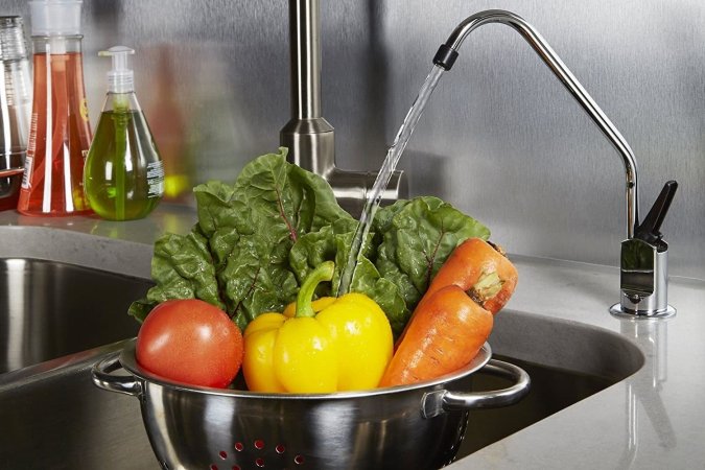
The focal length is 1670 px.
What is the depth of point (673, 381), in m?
1.164
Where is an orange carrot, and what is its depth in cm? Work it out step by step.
Pixel: (453, 314)
Opposite edges: (399, 384), (500, 249)
Size in the image = sqrt((500 - 399)**2 + (384 - 249)**2) = 169 px
Physical size ~ 11.0 cm
Distance from the camera = focal length * physical size / size in the image = 1670 * 11.0 / 169 = 108.7 cm
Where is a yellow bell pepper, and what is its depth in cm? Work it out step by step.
Pixel: (319, 343)
Opposite edges: (243, 359), (391, 328)
Size in the image = sqrt((391 - 243)**2 + (359 - 328)**2) = 151 px
Physical size ~ 9.6 cm
Distance from the camera = focal length * physical size / size in the image = 1670 * 9.6 / 151 = 106.2 cm
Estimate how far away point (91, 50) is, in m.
1.907
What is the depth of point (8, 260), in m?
1.733
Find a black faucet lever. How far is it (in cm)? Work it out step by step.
Pixel: (657, 217)
Opposite edges: (648, 242), (672, 180)
Size in the image = sqrt((672 - 648)**2 + (242 - 180)**2) = 66 px
Physical size ~ 5.2 cm
Distance from the camera = focal length * physical size / size in the image = 1670 * 5.2 / 66 = 131.6 cm
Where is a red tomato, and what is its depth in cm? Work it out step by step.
Pixel: (190, 344)
Opposite edges: (140, 330), (241, 357)
Size in the image = sqrt((241 - 140)**2 + (357 - 330)**2) = 105 px
Physical size ~ 6.7 cm
Distance from the camera = focal length * physical size / size in the image = 1670 * 6.7 / 105 = 106.6 cm
